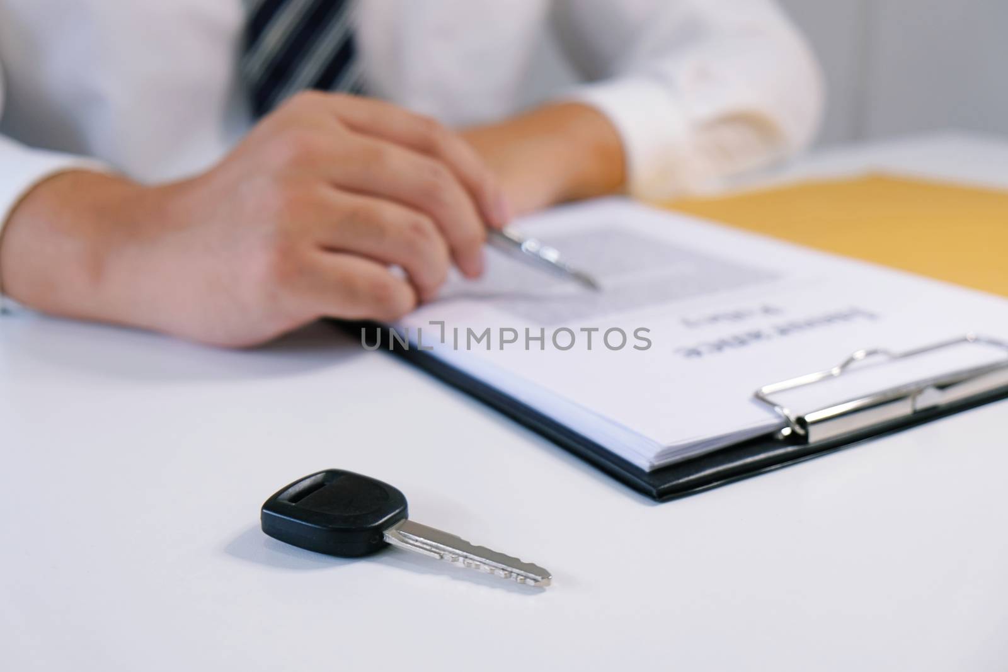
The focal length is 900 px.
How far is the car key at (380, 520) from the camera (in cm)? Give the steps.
Endpoints: (261, 524), (550, 573)
Actual size ≈ 10.5 cm
Apparent size = √((550 - 261)² + (573 - 524)²) = 293 px
Distance = focal length × actual size / apparent size = 900 × 10.5 / 293 = 32.3 cm
